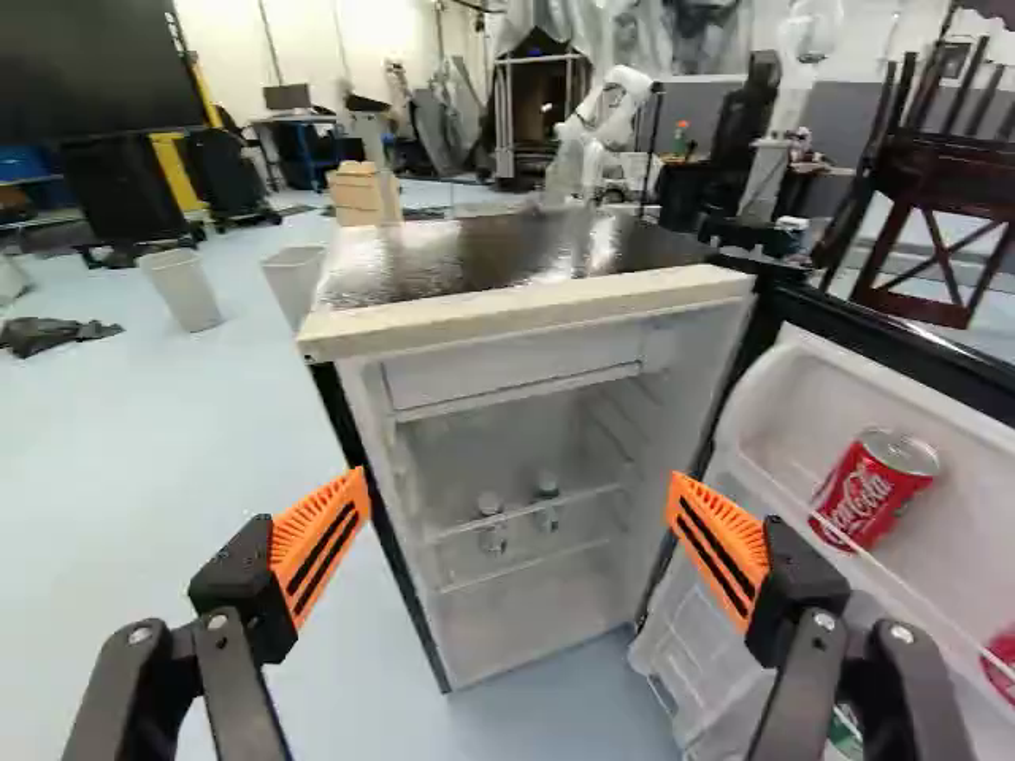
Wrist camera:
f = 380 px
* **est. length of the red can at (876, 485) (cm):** 10.7
